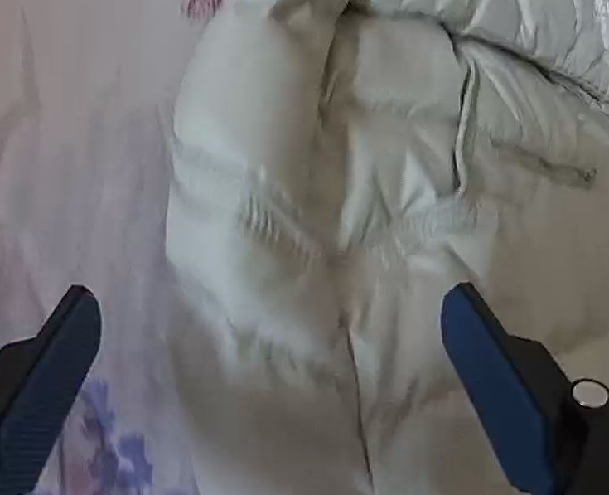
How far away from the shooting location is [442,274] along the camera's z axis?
0.502 ft

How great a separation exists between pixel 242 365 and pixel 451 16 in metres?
0.189

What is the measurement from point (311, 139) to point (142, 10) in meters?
0.096

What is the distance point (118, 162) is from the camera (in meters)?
0.159

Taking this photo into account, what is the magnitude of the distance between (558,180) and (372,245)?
149 millimetres

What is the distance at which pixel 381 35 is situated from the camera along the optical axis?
19.5 cm

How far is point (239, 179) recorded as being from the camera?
130 millimetres

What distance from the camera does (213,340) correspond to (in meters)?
0.122

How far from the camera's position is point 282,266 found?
12.9cm

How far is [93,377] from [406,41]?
176 millimetres

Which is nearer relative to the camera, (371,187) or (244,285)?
(244,285)

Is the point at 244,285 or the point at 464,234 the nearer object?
the point at 244,285

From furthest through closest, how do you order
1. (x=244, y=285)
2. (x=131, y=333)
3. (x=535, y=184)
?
(x=535, y=184) > (x=131, y=333) > (x=244, y=285)

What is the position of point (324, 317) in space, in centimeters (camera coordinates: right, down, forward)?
(0.5, 1.8, 13.0)

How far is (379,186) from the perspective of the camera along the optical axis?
15.9cm

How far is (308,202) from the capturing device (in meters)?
0.146

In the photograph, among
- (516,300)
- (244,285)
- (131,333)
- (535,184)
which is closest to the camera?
(244,285)

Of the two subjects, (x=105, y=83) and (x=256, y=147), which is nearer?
(x=256, y=147)

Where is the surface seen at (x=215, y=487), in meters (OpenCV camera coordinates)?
(-0.022, 0.063, 0.120)

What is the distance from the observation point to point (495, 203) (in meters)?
0.185

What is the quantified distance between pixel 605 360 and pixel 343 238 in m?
0.158

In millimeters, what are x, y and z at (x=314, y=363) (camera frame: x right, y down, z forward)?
(3, 29, 125)

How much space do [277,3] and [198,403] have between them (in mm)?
127
